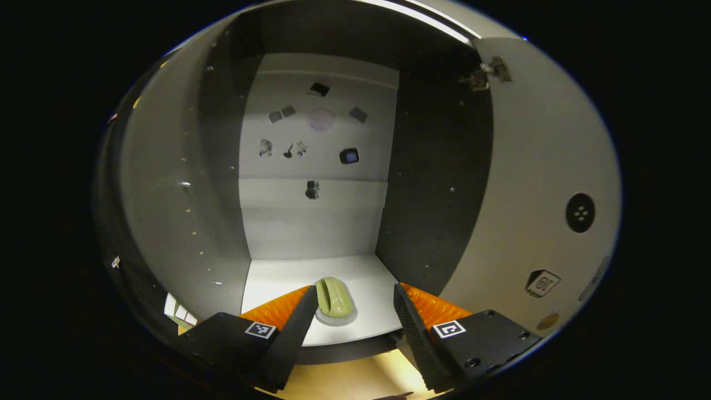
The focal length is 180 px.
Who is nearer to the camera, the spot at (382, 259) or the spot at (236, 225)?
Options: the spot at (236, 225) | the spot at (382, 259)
the spot at (236, 225)
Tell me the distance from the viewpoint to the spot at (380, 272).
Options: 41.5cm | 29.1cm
41.5cm
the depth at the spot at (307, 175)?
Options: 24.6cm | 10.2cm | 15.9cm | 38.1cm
38.1cm
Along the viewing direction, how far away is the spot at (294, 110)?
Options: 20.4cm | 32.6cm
32.6cm
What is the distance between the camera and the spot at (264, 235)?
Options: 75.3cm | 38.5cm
38.5cm
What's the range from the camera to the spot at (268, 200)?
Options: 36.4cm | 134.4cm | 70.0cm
36.4cm
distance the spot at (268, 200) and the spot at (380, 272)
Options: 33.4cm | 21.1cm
33.4cm
